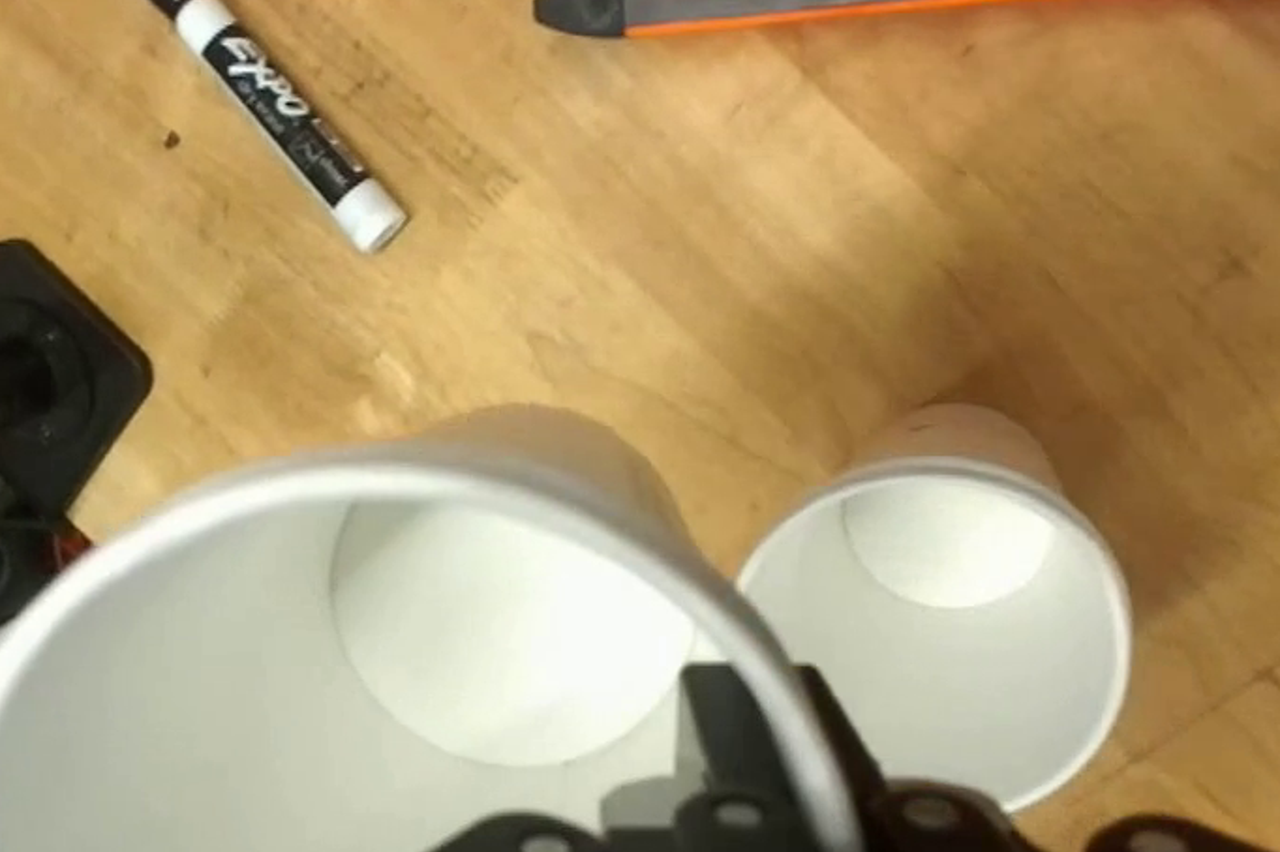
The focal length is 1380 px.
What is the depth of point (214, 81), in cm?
45.0
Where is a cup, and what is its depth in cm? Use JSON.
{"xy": [939, 586], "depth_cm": 40.7}
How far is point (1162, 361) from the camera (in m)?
0.383
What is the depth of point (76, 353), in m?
0.495
